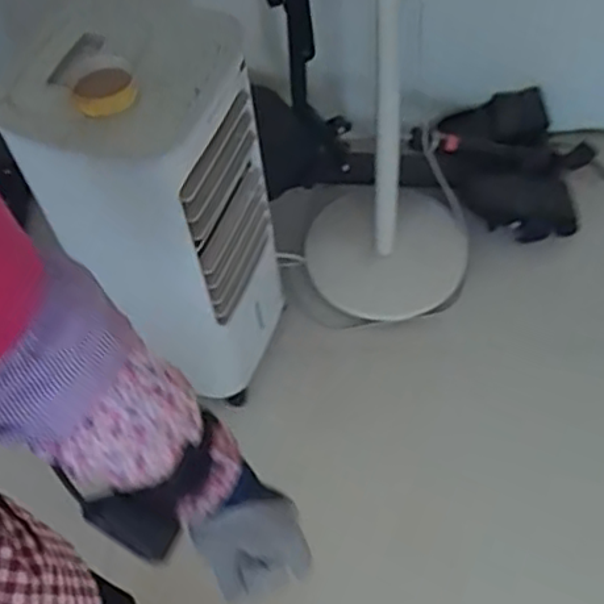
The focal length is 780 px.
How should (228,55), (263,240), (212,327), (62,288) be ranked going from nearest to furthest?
(62,288) < (228,55) < (212,327) < (263,240)

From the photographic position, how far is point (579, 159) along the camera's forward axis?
1824 mm

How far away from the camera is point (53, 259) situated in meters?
0.480

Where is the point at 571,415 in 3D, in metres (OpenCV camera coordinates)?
(0.576, 0.242, 1.672)

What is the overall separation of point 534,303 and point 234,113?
0.951 metres

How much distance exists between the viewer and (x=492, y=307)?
1.710m

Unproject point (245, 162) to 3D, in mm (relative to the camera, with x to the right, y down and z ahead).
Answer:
(-89, -220, 1222)

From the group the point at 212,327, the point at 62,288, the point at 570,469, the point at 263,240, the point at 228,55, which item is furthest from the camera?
the point at 570,469

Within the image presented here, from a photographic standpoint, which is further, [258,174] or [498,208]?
[498,208]

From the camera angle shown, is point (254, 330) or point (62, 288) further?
point (254, 330)

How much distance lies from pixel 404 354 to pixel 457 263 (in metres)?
0.225

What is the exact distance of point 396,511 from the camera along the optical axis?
1676mm

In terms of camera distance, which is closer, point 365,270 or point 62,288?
point 62,288

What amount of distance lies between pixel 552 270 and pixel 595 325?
0.518ft

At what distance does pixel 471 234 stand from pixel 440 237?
0.072 m

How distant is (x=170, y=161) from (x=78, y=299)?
0.564 metres

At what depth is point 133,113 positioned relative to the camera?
101.7cm

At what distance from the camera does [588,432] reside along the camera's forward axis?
5.387 ft

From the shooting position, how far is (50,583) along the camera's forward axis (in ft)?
2.160

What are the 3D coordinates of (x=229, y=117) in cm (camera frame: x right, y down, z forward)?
(-10.1, -25.8, 108.1)

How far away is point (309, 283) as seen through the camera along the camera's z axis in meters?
1.663

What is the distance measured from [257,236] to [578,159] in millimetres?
893

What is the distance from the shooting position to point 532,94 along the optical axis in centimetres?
174.7
